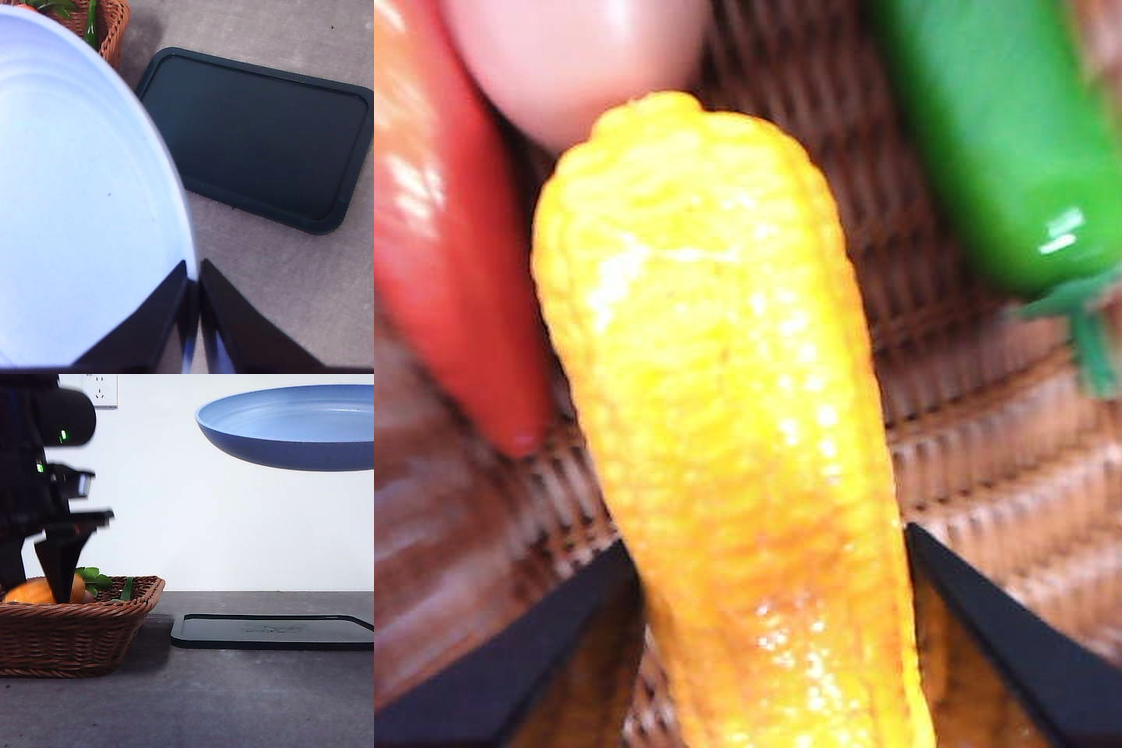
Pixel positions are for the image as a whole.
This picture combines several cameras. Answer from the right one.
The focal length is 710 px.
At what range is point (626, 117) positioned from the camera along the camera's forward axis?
9.6 cm

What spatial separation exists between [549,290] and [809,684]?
0.063m

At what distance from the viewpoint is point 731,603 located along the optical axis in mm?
94

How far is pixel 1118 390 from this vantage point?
0.502 feet

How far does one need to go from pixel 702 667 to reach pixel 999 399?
94mm

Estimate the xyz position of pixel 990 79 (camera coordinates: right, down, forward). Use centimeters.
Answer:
(4.2, -5.1, 12.1)

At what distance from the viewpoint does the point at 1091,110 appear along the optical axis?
0.384 feet

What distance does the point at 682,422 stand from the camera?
0.292ft

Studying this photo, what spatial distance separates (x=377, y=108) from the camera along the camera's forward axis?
0.121 meters

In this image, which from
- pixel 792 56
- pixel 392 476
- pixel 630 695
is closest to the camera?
pixel 630 695

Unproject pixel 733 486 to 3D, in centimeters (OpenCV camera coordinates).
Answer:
(-0.2, 1.4, 9.0)

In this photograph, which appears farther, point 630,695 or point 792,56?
point 792,56

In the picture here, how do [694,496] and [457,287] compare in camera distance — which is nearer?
[694,496]

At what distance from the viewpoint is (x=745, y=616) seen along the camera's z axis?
0.308ft

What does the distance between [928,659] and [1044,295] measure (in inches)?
2.64

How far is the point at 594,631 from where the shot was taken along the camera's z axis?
3.65 inches
